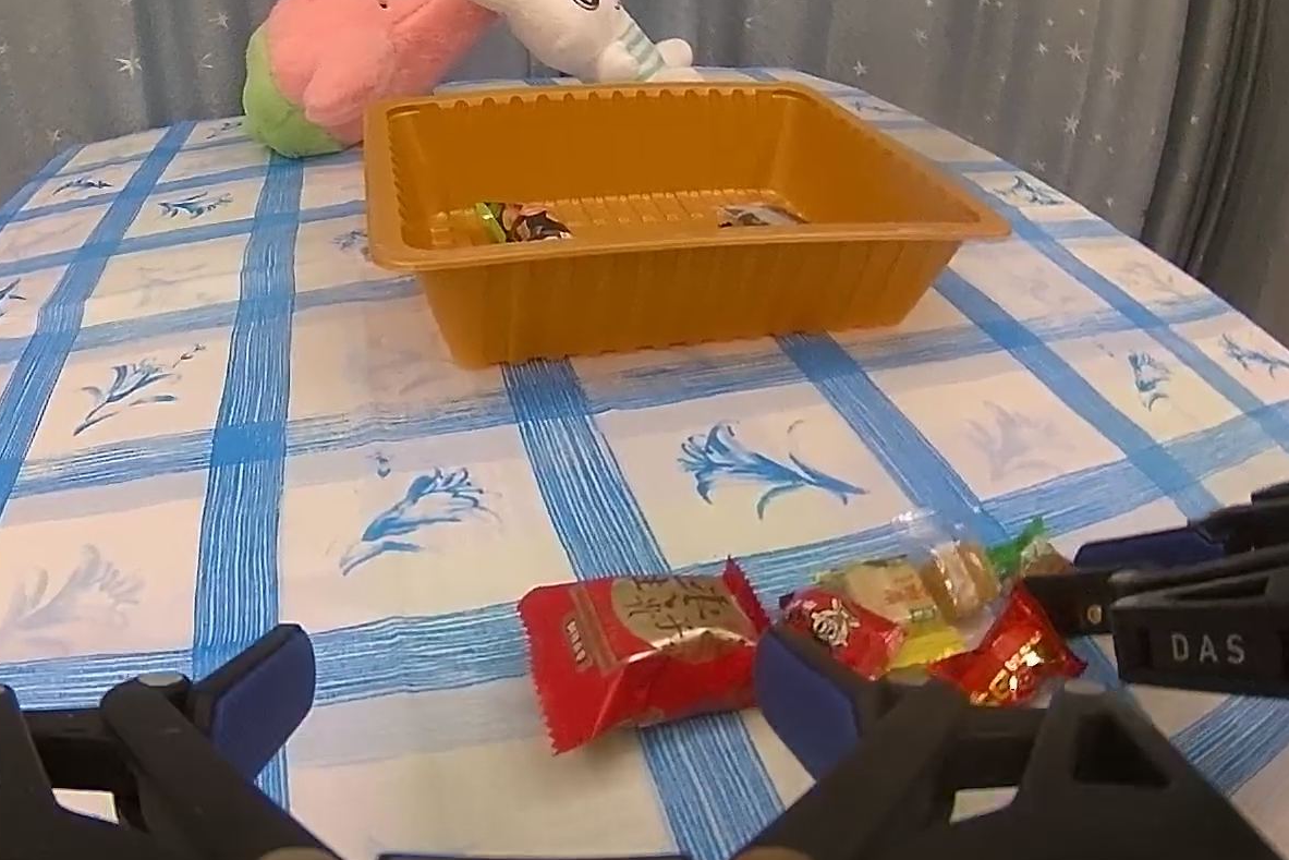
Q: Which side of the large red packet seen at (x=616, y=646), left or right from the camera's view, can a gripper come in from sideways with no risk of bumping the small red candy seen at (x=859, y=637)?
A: Left
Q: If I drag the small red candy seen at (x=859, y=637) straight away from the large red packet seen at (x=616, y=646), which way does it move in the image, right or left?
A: Right
